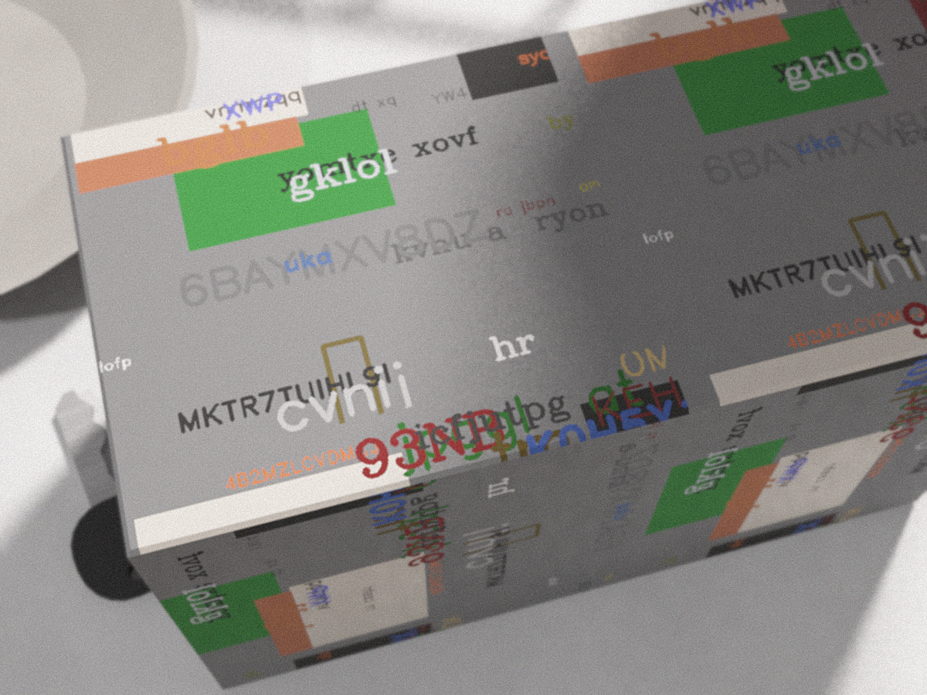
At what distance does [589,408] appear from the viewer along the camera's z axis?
200mm

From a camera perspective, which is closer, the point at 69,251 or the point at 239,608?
the point at 239,608

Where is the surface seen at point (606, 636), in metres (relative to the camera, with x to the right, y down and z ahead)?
(0.031, 0.063, 0.274)

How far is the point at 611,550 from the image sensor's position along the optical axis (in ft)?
0.836

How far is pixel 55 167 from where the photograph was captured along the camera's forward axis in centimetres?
32.5

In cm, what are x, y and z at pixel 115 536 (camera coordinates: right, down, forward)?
(-7.7, 4.2, 28.0)

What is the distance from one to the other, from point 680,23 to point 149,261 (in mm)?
108

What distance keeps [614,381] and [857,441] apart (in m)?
0.062

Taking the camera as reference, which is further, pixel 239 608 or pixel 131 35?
pixel 131 35

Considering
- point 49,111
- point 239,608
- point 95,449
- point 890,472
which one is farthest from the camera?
point 49,111

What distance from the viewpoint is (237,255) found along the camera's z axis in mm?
212

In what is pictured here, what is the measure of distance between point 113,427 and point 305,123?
65 mm

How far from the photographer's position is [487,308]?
0.208 metres

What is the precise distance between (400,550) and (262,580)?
2.4 cm

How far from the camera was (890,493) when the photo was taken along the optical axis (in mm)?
275

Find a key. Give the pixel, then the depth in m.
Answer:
[103,517], 0.282 m

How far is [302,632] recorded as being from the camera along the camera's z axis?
0.807 feet

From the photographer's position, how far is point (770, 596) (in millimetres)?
278
